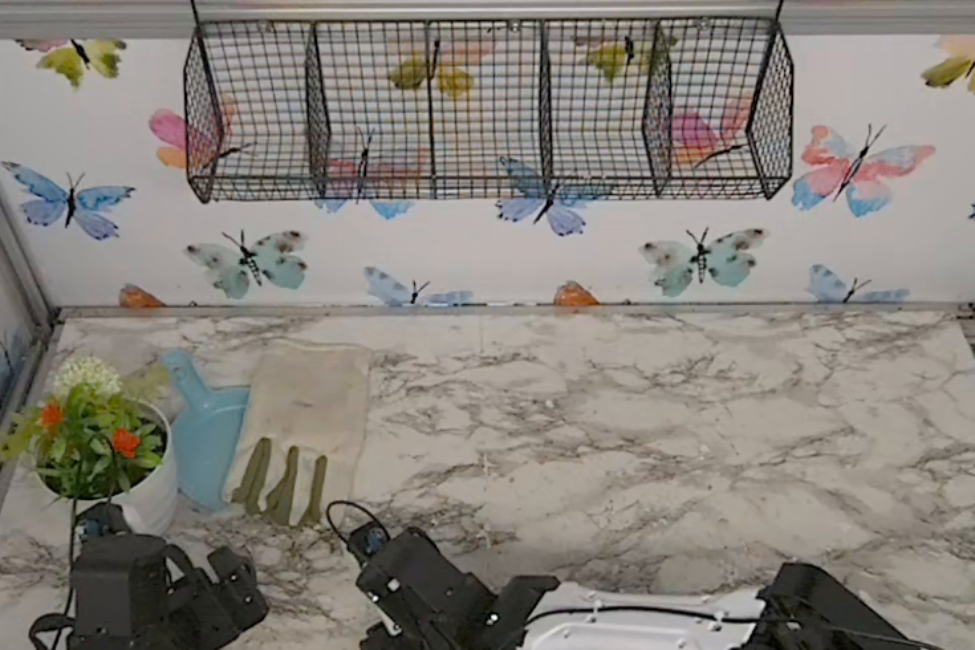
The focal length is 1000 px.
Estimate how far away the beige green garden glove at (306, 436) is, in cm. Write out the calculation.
Endpoints: (251, 429), (360, 442)
True span ≈ 11.9 cm
Span in the image = √((360 − 251)² + (442 − 429)²) = 110 px
Depth = focal length × true span ÷ span in the image = 1000 × 11.9 ÷ 110 = 108.2 cm
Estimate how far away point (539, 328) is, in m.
1.221
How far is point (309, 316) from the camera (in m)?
1.237
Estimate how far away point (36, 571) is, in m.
1.005
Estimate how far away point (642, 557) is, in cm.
101.5
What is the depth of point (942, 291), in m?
1.255
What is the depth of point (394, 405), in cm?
114.7
